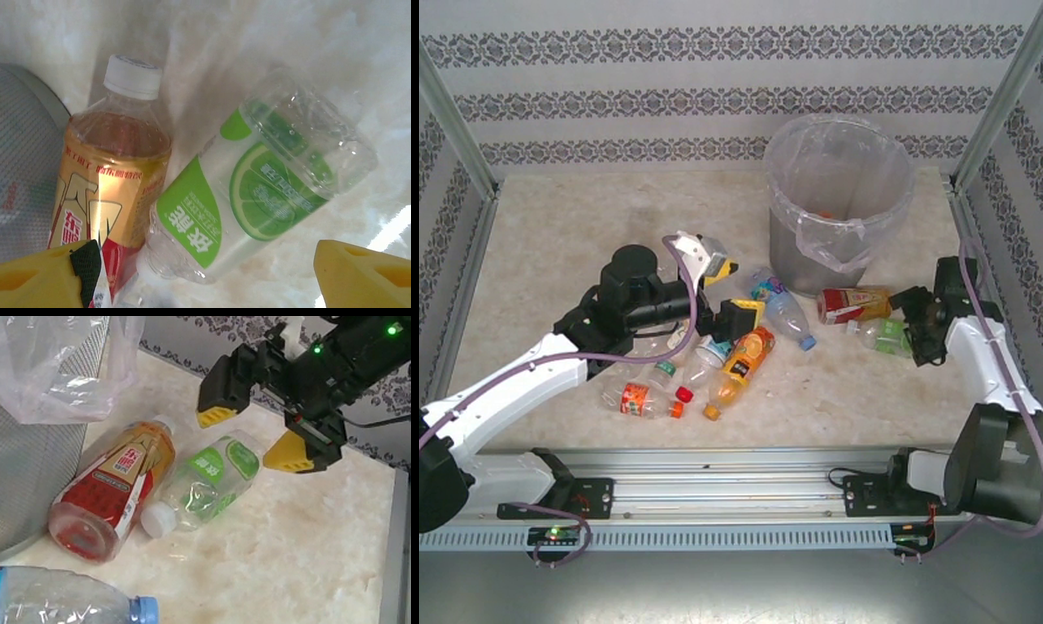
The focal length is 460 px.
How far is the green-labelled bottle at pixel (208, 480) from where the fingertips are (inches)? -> 14.2
